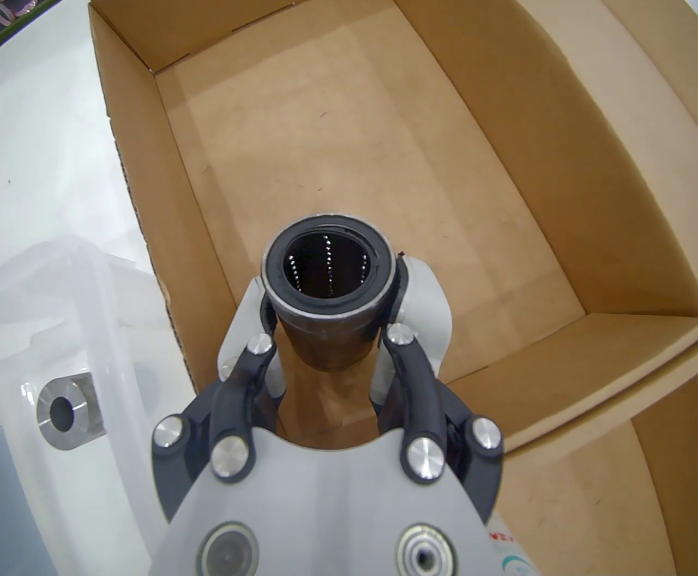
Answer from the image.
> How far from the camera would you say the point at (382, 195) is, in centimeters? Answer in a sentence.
Along the camera's viewing axis, the point at (382, 195) is 17.1 cm out.
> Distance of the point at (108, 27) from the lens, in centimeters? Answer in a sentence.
From the lens, the point at (108, 27) is about 15.5 cm away.
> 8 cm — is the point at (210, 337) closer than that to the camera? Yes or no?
No
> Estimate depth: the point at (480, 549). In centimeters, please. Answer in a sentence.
The camera sees the point at (480, 549) at a depth of 4.3 cm.
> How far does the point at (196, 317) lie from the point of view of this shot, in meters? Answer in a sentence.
In this image, the depth of the point at (196, 317) is roughly 0.127 m.
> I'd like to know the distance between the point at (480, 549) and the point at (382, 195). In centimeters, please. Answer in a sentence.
The vector from the point at (480, 549) to the point at (382, 195) has a length of 16.5 cm.
